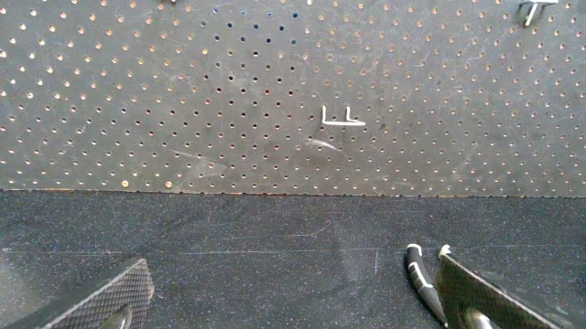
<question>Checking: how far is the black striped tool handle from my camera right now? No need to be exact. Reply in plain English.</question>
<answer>271 millimeters.</answer>
